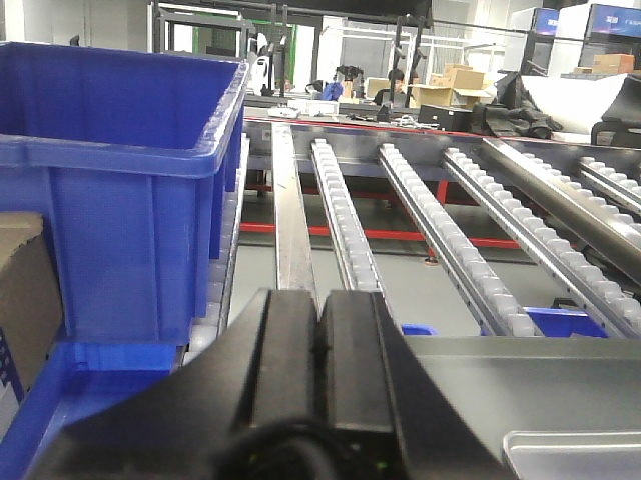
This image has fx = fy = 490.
the cardboard box at (26, 290) depth from viewpoint: 332 millimeters.
the spot at pixel (55, 89) range from camera: 717 millimeters.
3D dist the spot at pixel (358, 238) to the cardboard box at (26, 290): 427 millimeters.
distance from camera to the spot at pixel (17, 288): 319 millimeters.
camera-nearest of the spot at pixel (594, 352) and the spot at pixel (439, 221): The spot at pixel (594, 352).
farther of the spot at pixel (535, 222) and the spot at pixel (358, 238): The spot at pixel (535, 222).
camera-to-spot at pixel (259, 428) distance: 72 millimeters.
the spot at pixel (259, 428) → the spot at pixel (17, 288) length: 306 millimeters.
